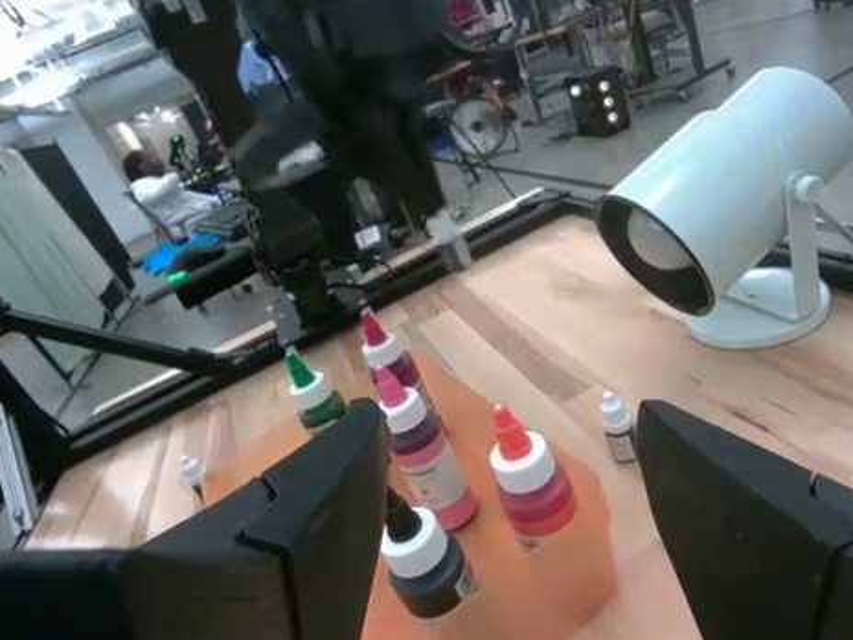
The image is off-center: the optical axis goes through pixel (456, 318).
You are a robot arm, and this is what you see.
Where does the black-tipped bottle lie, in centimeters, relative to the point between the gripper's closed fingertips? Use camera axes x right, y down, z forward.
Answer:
[-2.1, 9.2, 14.3]
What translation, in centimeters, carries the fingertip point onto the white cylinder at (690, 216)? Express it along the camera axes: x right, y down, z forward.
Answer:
[13.4, -8.4, 26.0]
